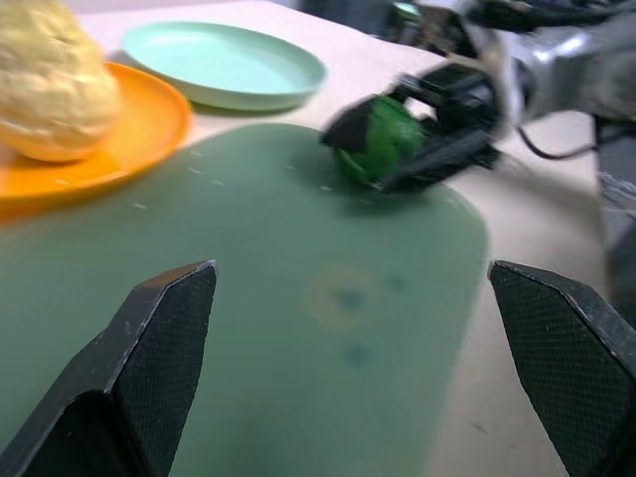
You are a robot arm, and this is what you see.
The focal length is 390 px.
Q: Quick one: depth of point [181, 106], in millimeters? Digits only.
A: 282
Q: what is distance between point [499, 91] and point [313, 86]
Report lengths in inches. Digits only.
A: 6.8
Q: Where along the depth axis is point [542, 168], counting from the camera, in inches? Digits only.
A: 14.5
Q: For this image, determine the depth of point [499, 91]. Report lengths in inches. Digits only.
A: 9.6
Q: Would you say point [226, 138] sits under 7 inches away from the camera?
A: No
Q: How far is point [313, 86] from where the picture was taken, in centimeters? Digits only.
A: 36.1
